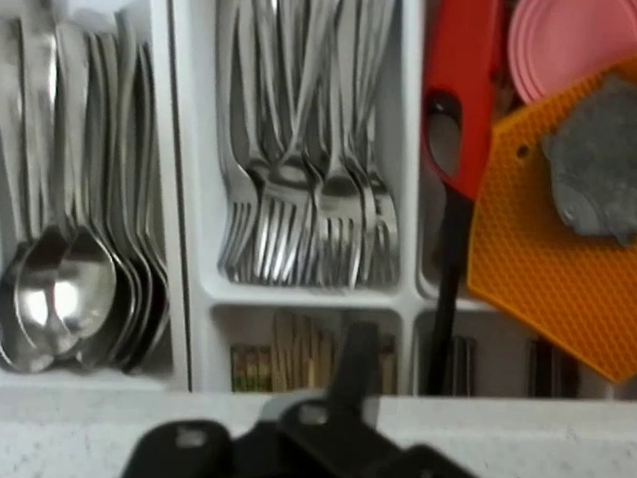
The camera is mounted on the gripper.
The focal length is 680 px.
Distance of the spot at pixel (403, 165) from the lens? About 379mm.
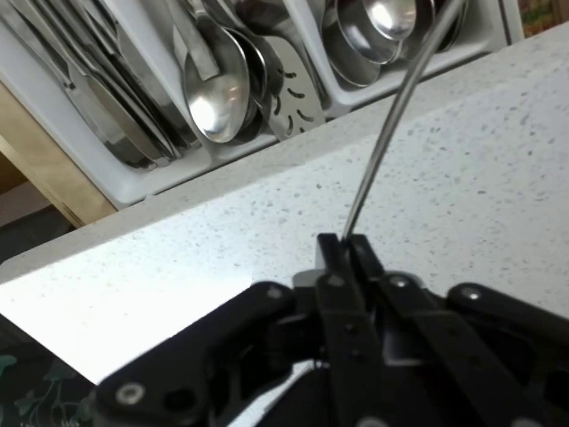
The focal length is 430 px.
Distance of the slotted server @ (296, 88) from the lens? About 351mm.
